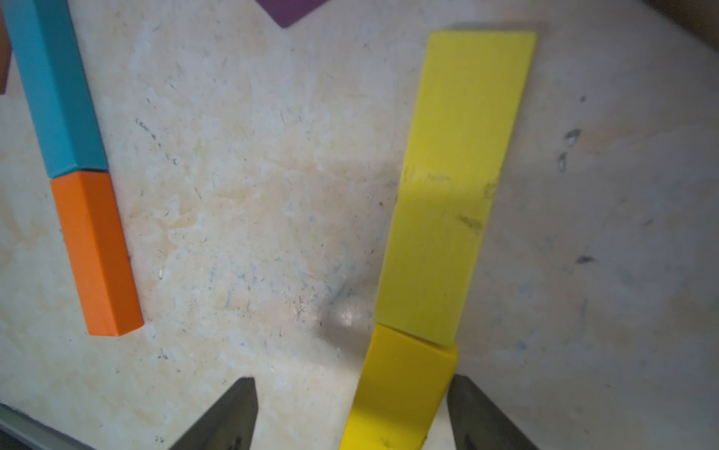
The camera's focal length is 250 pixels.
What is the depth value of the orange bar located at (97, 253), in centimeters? 13.8
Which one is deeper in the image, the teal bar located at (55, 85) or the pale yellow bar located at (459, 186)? teal bar
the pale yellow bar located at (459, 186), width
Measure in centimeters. 2.8
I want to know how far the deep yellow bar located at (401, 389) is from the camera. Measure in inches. 3.5
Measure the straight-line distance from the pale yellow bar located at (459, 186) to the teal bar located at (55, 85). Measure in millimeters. 198
